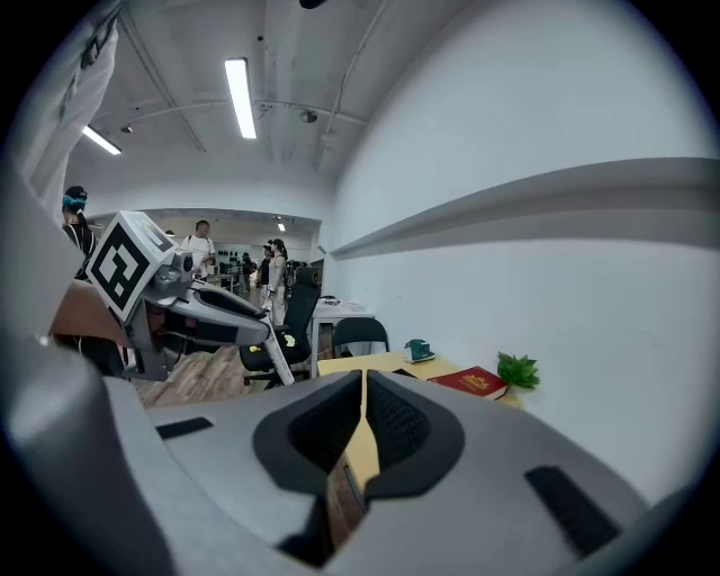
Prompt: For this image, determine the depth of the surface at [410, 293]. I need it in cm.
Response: ~114.6 cm.

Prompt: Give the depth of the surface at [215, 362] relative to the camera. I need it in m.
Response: ~1.532 m.

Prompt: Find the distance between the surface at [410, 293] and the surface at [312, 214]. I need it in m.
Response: ~2.814 m.

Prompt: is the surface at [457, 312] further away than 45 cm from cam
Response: Yes.

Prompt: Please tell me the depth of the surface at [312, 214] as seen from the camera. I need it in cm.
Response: ~312.9 cm.

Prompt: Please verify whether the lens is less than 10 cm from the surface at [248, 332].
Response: No.

